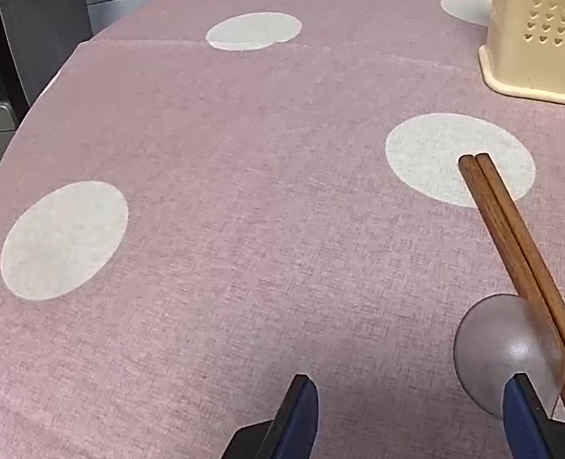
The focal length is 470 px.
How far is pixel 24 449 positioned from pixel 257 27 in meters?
0.298

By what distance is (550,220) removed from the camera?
17.1 centimetres

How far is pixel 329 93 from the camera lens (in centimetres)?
24.8

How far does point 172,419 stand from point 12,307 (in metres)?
0.095

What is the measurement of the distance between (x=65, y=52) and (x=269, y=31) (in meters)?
0.663

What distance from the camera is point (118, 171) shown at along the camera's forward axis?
0.224m

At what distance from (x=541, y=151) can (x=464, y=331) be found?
0.402 feet

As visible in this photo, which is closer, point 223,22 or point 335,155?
point 335,155

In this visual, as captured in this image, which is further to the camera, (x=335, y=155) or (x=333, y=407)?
(x=335, y=155)

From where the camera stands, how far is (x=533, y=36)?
0.208 metres

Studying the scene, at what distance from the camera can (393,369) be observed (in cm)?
13.9

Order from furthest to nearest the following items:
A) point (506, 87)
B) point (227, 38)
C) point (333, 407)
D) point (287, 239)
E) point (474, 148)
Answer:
point (227, 38) > point (506, 87) > point (474, 148) > point (287, 239) > point (333, 407)

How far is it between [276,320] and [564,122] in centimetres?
18.7

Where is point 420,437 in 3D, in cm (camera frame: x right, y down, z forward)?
(3.8, 6.1, 12.2)

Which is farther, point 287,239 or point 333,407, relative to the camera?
point 287,239

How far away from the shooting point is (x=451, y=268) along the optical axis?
0.161m

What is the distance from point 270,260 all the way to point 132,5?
833 millimetres

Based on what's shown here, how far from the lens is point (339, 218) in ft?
0.607

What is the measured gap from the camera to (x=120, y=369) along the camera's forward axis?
0.151m

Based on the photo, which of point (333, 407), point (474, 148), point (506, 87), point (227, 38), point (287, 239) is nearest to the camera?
point (333, 407)

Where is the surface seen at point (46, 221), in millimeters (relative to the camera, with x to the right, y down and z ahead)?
(-116, -6, 208)

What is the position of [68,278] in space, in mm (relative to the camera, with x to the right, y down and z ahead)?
(-92, 18, 183)

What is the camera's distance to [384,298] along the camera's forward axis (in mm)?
157
